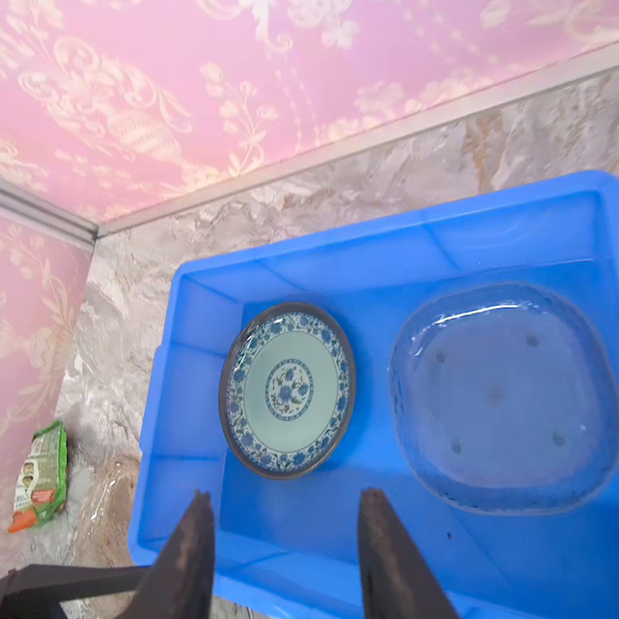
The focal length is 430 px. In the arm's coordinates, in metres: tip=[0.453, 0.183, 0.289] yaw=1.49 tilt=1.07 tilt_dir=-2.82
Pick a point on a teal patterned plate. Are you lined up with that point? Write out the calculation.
Teal patterned plate: at (287, 373)
Going straight down, the gripper lands at: (502, 507)
Offset right in the picture ≈ -0.171 m
Offset up in the picture ≈ 0.109 m
Picture right, in the arm's axes = (cos(yaw), sin(yaw)) = (cos(1.49), sin(1.49)) = (0.081, 0.997)
Picture up, in the arm's axes = (-sin(yaw), cos(yaw)) = (-0.997, 0.081)
Move = offset right × picture right + offset up × picture up = -0.171 × (0.081, 0.997) + 0.109 × (-0.997, 0.081) = (-0.123, -0.162) m
New position = tip + move = (0.453, 0.183) + (-0.123, -0.162) = (0.330, 0.021) m
Distance to move = √((-0.123)² + (-0.162)²) = 0.203 m
Lined up (within 0.02 m)? 0.203 ≥ 0.02, so no
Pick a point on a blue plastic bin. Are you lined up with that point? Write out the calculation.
Blue plastic bin: at (584, 583)
Going straight down, the gripper lands at: (502, 507)
Offset right in the picture ≈ 0.031 m
Offset up in the picture ≈ -0.038 m
Picture right, in the arm's axes = (cos(yaw), sin(yaw)) = (cos(1.49), sin(1.49)) = (0.081, 0.997)
Picture up, in the arm's axes = (-sin(yaw), cos(yaw)) = (-0.997, 0.081)
Move = offset right × picture right + offset up × picture up = 0.031 × (0.081, 0.997) + (-0.038) × (-0.997, 0.081) = (0.040, 0.028) m
New position = tip + move = (0.453, 0.183) + (0.040, 0.028) = (0.493, 0.211) m
Distance to move = √(0.040² + 0.028²) = 0.049 m
Lined up (within 0.02 m)? 0.049 ≥ 0.02, so no
